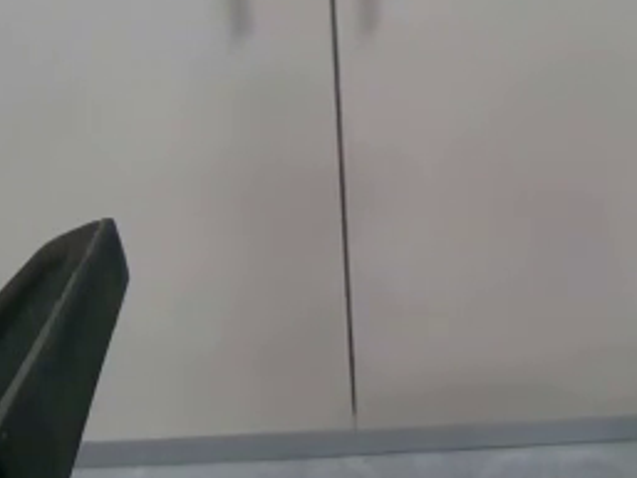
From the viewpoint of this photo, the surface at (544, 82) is 56.0 cm away.
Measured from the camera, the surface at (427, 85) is 56.0 cm away.
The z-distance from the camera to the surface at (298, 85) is 55.8 cm.
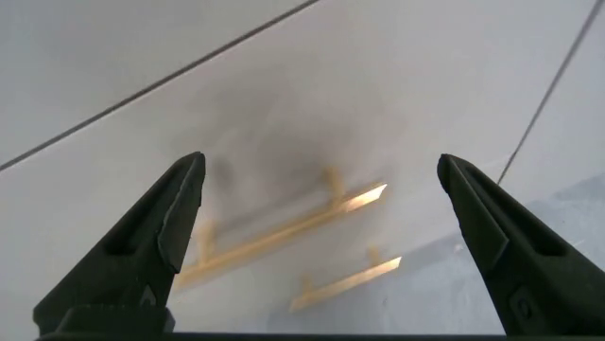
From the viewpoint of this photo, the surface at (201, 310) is 40.4 cm away.
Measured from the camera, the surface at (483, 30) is 17.0 cm away.
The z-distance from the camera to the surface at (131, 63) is 11.9 cm.
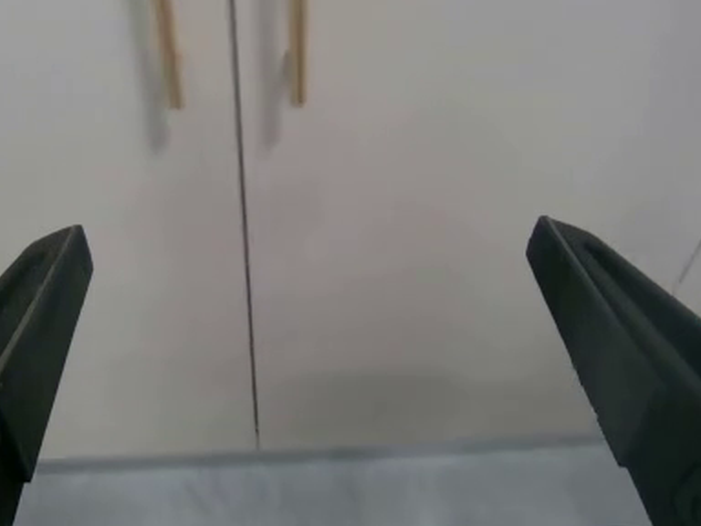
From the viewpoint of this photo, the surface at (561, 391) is 74.0 cm away.
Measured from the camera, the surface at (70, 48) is 35.8 cm away.
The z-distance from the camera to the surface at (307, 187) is 46.8 cm.
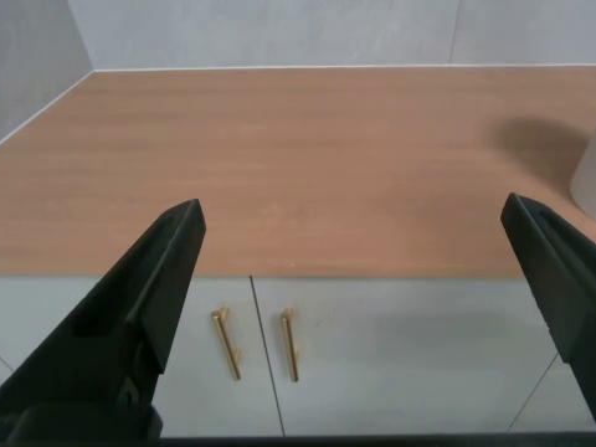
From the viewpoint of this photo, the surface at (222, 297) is 47.1 cm away.
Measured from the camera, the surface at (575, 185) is 47.5 cm away.
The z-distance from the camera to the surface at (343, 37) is 84.2 cm.
